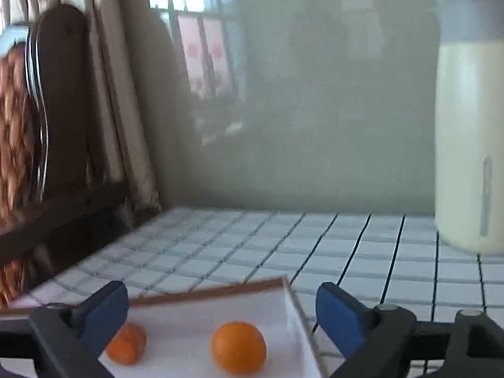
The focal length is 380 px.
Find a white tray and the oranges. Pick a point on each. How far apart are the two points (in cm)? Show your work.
White tray: at (299, 322), depth ~ 24.6 cm
Oranges: at (238, 347), depth ~ 24.0 cm
Difference in the image plane ~ 4.4 cm
Depth difference = 24.6 - 24.0 = 0.6 cm
Total distance = sqrt(difference in the image plane**2 + depth difference**2) = sqrt(4.4**2 + 0.6**2) = 4.4 cm
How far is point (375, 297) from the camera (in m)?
0.318
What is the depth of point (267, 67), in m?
0.542
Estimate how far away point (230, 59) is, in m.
0.568
